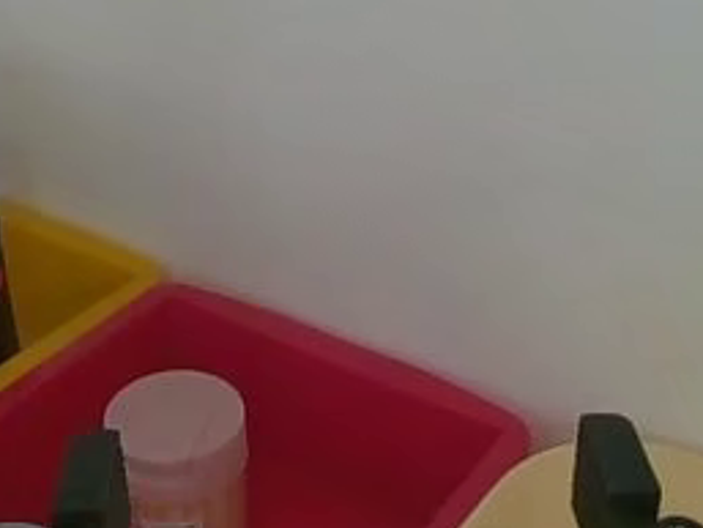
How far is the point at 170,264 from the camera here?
490 millimetres

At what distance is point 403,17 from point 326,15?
0.104ft

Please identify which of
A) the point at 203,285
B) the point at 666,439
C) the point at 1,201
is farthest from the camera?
the point at 1,201

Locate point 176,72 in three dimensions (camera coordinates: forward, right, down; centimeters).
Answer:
(43.6, -7.2, -7.9)

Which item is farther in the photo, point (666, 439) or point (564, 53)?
point (666, 439)

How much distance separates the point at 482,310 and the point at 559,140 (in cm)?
7.8

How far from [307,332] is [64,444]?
0.107 meters

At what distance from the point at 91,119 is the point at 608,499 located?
0.367 m

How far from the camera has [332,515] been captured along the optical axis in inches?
17.33

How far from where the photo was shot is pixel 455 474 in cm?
41.1

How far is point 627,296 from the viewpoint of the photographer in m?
0.372

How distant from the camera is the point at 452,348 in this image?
1.386 ft

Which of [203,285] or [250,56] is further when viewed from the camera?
[203,285]

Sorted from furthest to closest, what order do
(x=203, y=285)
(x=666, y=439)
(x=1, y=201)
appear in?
(x=1, y=201) → (x=203, y=285) → (x=666, y=439)

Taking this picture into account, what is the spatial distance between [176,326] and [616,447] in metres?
0.320

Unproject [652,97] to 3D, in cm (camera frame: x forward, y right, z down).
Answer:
(33.5, 9.2, -5.2)

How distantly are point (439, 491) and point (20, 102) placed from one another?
26.3 cm

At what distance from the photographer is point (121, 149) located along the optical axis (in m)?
0.474

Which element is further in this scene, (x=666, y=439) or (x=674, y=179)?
(x=666, y=439)

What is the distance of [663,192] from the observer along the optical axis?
34.8 centimetres

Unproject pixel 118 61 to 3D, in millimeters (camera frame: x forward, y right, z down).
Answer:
(452, -99, -86)

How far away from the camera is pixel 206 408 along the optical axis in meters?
0.379

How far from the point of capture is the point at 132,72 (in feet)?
1.477
